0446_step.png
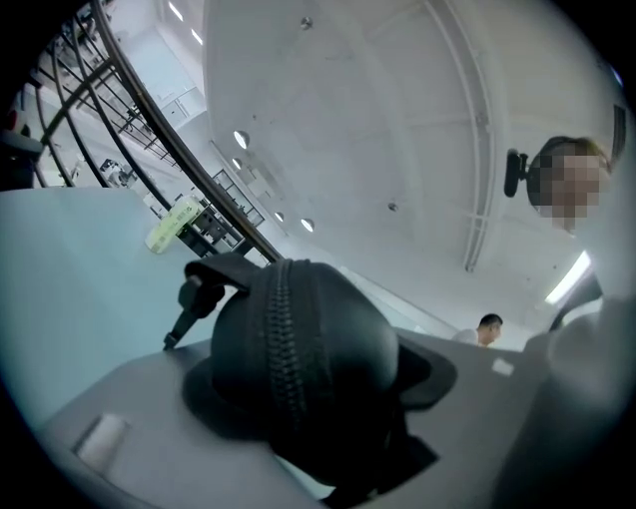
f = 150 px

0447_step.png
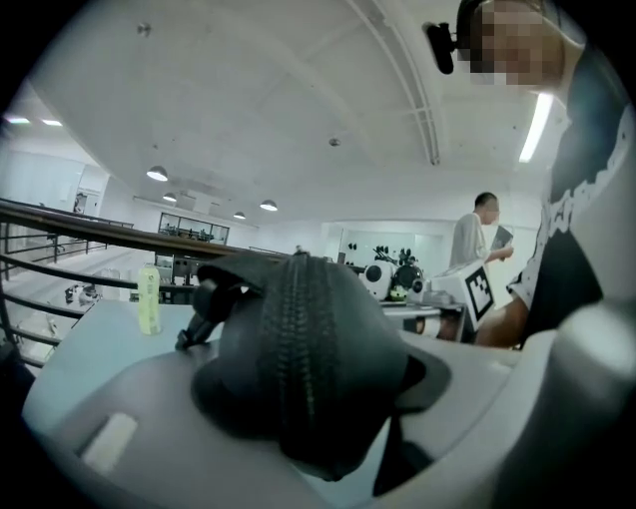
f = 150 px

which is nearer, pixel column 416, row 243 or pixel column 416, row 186 pixel column 416, row 186
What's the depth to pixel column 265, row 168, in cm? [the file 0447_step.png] 414 centimeters
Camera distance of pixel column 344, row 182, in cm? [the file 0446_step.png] 393 centimeters
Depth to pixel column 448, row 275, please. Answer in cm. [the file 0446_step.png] 274 centimeters
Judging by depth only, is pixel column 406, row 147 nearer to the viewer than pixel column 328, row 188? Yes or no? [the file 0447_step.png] yes
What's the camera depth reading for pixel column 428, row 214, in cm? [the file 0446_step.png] 268 centimeters
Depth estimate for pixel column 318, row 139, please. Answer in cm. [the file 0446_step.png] 328 centimeters
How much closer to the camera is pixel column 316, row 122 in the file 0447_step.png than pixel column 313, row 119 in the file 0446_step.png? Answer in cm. 40 centimeters
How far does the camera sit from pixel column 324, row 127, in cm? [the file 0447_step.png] 253 centimeters
